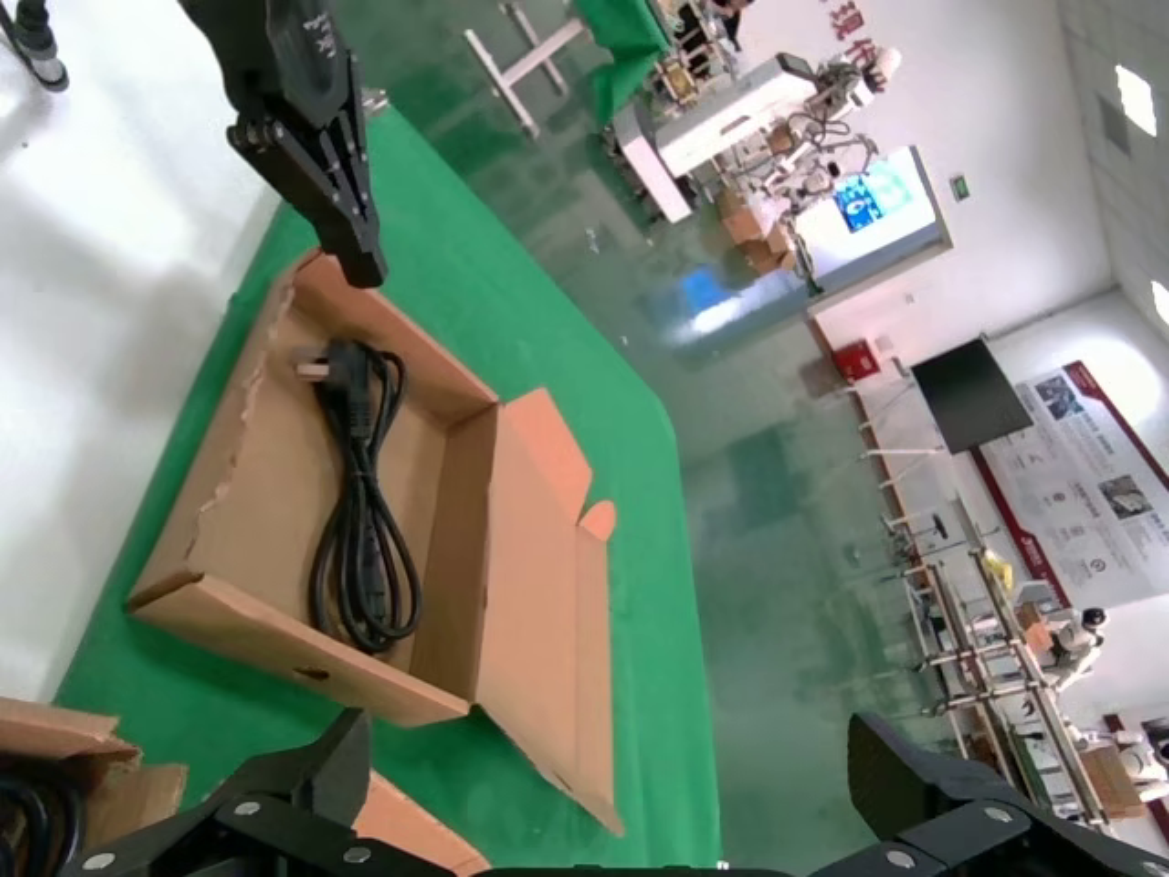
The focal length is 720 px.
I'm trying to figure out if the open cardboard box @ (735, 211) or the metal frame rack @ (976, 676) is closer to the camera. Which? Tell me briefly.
The metal frame rack, by the look of it.
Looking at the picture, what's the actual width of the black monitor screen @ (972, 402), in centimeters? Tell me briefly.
I'd estimate 61.6 centimeters.
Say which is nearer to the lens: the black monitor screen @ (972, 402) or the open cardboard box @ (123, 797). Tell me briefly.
The closer one is the open cardboard box.
